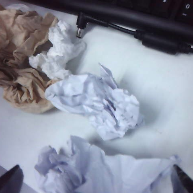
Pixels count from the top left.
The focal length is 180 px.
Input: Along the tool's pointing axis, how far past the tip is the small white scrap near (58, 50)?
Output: Approximately 12.4 cm.
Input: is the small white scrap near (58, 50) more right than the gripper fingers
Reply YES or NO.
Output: NO
